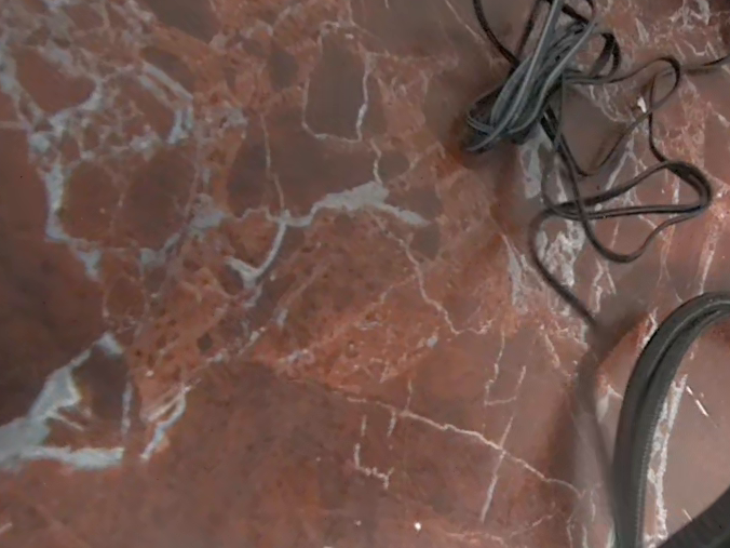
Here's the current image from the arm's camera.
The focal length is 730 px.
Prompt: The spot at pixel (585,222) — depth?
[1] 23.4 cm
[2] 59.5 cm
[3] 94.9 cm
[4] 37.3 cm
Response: 1

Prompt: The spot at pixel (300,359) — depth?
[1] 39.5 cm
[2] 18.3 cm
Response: 2

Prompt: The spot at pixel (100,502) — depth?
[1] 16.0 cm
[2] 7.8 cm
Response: 1

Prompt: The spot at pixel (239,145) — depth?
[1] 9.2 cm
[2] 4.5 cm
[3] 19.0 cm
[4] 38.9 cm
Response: 3

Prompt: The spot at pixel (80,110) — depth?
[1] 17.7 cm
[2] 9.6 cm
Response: 1

